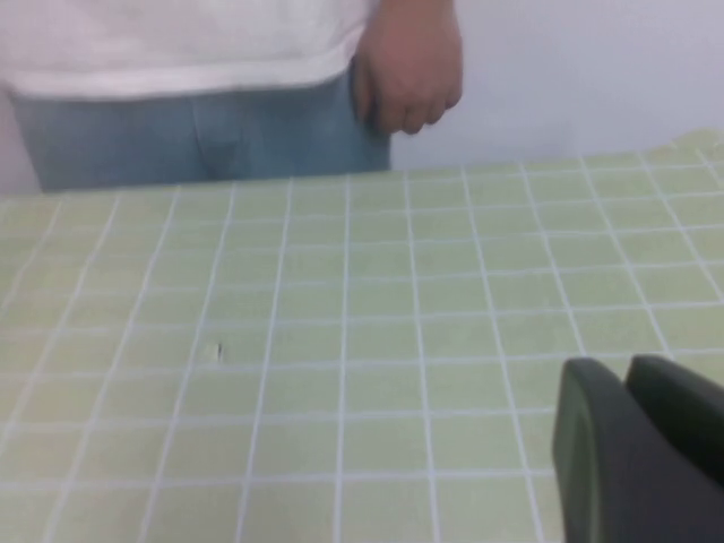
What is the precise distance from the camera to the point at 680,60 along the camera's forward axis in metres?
0.65

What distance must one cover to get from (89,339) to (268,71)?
26.8 cm

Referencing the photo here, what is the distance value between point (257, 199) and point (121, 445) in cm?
25.6

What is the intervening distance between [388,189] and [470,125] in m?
0.17

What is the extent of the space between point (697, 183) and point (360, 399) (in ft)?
1.18

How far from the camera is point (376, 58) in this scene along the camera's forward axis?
1.901 ft

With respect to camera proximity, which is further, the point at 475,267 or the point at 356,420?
the point at 475,267

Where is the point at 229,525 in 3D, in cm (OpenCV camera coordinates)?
(-6.2, 12.3, 34.3)

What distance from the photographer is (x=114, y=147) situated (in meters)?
0.63

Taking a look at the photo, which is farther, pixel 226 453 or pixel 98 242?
pixel 98 242

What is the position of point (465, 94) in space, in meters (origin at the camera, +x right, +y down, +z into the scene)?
(0.112, -0.183, 0.675)

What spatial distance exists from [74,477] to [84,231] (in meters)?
0.24

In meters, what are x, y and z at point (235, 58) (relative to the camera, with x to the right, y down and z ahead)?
(-0.097, -0.183, 0.568)

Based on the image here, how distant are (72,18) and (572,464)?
0.56 m

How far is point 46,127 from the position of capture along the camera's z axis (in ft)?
2.04

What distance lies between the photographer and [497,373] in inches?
16.37

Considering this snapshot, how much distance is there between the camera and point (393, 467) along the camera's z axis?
36.6 cm

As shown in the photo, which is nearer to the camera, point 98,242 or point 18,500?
point 18,500

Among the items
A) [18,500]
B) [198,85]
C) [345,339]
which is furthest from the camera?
[198,85]

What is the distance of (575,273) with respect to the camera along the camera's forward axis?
0.49 meters

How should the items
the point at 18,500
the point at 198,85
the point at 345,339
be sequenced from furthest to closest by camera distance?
the point at 198,85
the point at 345,339
the point at 18,500

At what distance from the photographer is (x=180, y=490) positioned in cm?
35.9

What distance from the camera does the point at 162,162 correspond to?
637mm
